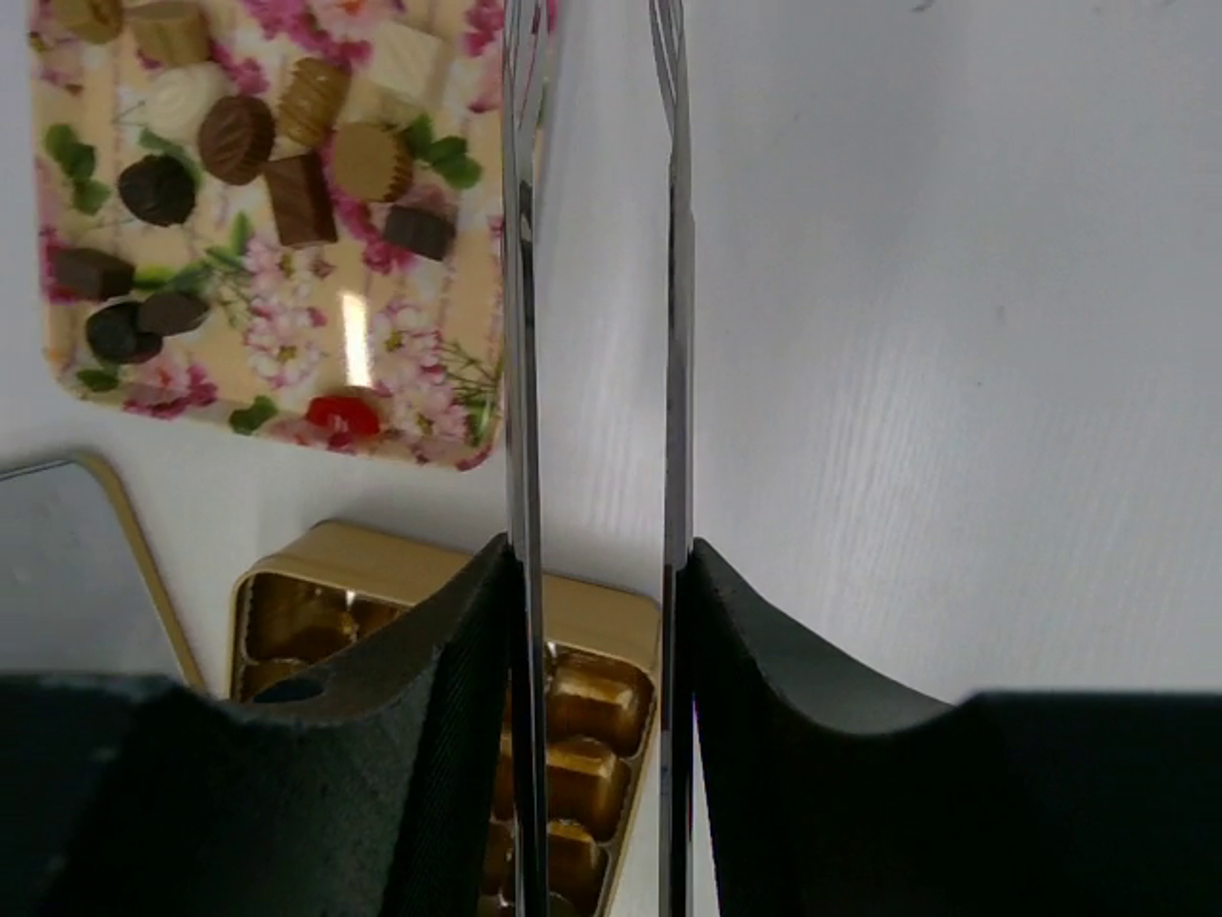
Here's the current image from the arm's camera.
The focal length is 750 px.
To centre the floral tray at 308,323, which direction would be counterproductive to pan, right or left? right
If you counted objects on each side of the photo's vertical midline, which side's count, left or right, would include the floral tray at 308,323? left
